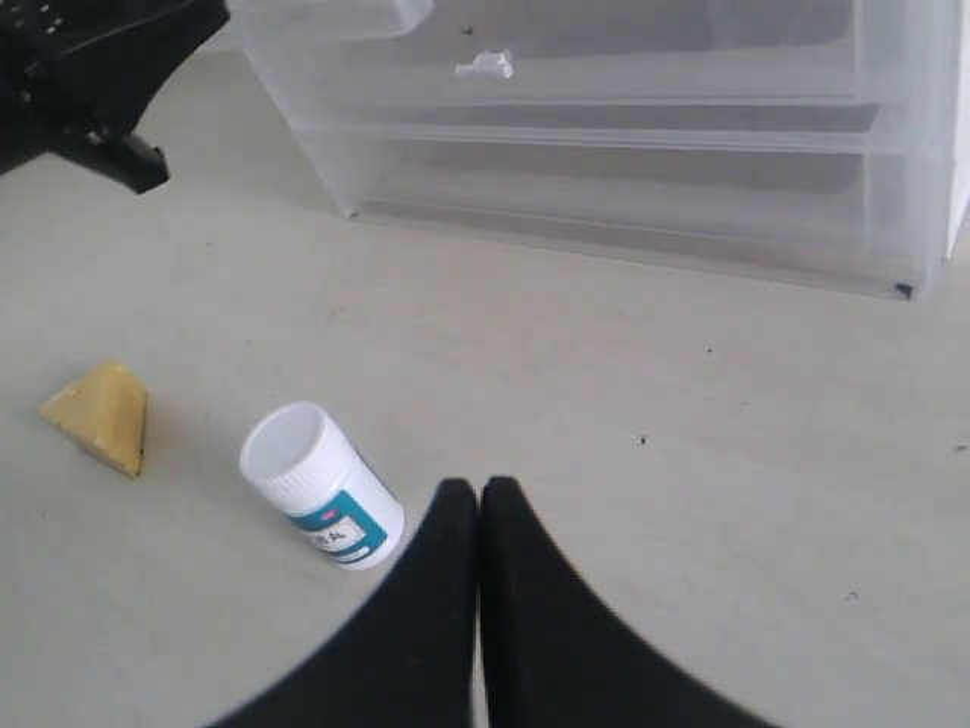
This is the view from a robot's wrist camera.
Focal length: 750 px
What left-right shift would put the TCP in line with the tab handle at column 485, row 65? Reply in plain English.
To line the gripper up with the tab handle at column 485, row 65, it needs to move 0.5 centimeters right.

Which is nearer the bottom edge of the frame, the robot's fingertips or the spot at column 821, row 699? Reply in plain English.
The spot at column 821, row 699 is nearer the bottom of the frame than the robot's fingertips.

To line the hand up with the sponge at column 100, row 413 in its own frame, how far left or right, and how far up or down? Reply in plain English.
To center the sponge at column 100, row 413 on the tool axis, the gripper moves 20.2 centimeters left and 11.0 centimeters down.

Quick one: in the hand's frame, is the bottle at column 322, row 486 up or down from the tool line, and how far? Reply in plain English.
For the arm to point straight at the bottle at column 322, row 486, its up/down shift in gripper coordinates is 6.8 centimeters down.

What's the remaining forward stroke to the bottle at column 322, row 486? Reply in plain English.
Along the tool axis, the bottle at column 322, row 486 sits beyond the tool tip by 12.4 centimeters.

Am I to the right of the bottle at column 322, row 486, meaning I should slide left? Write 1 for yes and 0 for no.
1

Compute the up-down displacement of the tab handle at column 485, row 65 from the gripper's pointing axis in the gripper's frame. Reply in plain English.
To line the gripper up with the tab handle at column 485, row 65 in its own frame, it must move 6.7 centimeters up.

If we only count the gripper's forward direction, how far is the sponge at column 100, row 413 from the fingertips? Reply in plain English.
The sponge at column 100, row 413 lies ahead of the gripper tips, along the gripper axis, by 26.7 centimeters.

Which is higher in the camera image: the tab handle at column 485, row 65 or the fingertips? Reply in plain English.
The tab handle at column 485, row 65 is higher in the camera image.

